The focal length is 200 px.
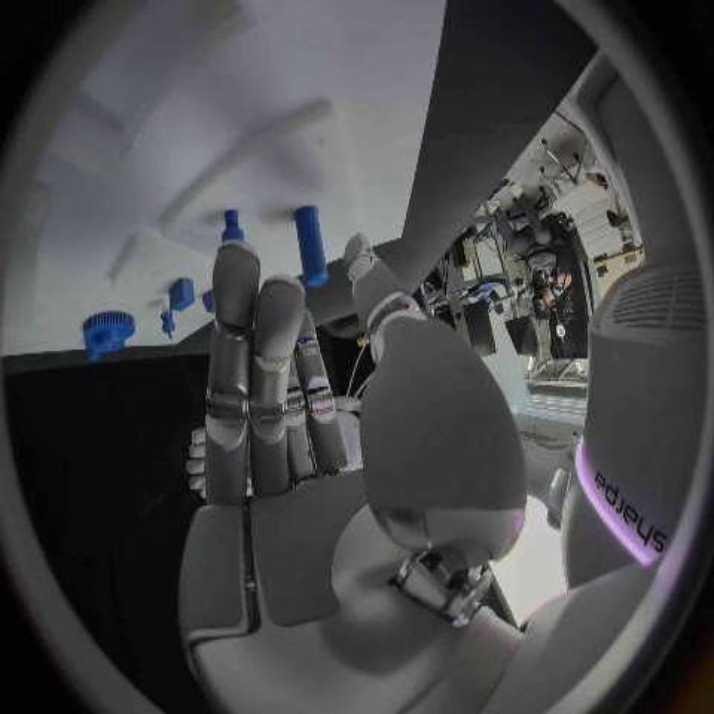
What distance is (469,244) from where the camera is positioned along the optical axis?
3.459ft

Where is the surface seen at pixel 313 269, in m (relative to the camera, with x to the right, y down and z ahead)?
(-0.024, -0.043, 0.119)

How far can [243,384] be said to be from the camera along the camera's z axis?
0.236 feet

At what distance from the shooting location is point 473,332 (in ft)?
3.874

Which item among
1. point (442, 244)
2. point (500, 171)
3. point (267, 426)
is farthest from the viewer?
point (442, 244)

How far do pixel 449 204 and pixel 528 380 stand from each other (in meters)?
3.837

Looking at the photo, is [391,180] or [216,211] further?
[391,180]

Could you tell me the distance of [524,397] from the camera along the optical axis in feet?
8.720

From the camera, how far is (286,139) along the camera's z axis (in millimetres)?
70

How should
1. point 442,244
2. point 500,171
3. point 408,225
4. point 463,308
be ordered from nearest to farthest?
point 500,171, point 408,225, point 442,244, point 463,308

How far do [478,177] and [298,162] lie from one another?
15.5cm

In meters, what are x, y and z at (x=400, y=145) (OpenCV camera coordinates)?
(0.029, -0.102, 0.092)

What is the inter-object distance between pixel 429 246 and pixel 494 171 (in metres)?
0.150

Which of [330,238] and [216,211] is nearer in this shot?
[216,211]

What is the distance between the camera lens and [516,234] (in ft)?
4.649

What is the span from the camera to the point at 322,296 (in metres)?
0.373

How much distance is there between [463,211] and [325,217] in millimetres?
163

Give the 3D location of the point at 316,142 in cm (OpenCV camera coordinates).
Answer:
(-1.8, -8.7, 7.8)

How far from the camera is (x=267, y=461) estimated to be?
0.079 metres

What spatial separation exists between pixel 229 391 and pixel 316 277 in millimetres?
77

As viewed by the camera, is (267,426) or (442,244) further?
(442,244)

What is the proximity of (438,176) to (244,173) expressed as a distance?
142 millimetres

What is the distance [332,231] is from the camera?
16.5 cm
